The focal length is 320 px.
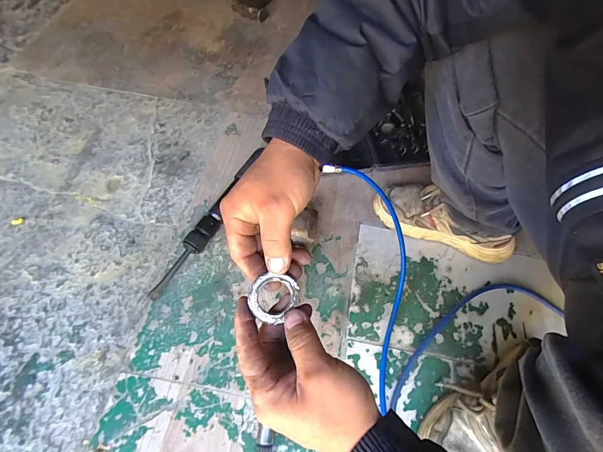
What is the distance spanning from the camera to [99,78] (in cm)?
90.0

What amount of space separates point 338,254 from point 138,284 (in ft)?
1.266

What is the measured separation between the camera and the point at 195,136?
792 mm

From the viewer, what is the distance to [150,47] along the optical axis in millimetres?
937

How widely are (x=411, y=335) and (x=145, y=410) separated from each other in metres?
0.452

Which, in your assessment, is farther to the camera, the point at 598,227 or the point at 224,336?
the point at 224,336

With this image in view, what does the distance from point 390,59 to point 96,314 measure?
621 millimetres

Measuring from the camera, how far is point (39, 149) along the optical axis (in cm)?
77.4

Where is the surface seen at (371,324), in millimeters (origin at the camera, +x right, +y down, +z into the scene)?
(129, 178, 591)

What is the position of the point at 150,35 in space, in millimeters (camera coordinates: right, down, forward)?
(-446, -568, 954)

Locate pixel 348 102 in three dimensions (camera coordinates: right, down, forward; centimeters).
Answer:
(4.2, -10.8, 27.4)

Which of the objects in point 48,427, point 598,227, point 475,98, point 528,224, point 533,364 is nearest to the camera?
point 598,227

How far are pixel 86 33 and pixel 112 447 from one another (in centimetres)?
109.4

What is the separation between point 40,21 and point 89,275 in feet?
3.141

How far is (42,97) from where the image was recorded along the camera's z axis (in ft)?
2.824

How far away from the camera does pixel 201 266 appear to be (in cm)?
63.8

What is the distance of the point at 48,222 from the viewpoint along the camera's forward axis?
0.684m

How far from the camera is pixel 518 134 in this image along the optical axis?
327 millimetres

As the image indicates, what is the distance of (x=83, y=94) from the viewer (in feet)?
2.841

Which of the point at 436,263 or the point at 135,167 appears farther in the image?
the point at 135,167

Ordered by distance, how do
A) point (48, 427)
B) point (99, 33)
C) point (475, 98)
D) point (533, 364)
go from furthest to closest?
point (99, 33) → point (48, 427) → point (475, 98) → point (533, 364)

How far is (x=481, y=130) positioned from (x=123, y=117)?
829 millimetres

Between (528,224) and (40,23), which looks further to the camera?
(40,23)
